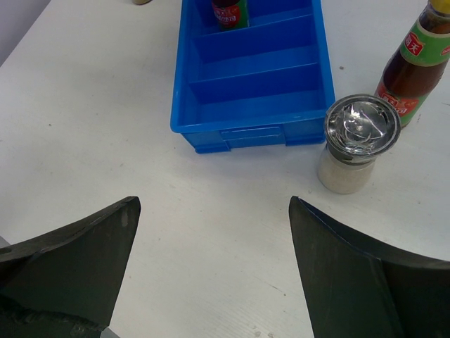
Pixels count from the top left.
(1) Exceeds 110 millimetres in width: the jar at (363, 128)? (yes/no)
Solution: no
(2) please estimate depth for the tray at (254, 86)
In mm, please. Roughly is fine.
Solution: 399 millimetres
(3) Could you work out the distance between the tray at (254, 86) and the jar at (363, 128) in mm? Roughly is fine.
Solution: 199 millimetres
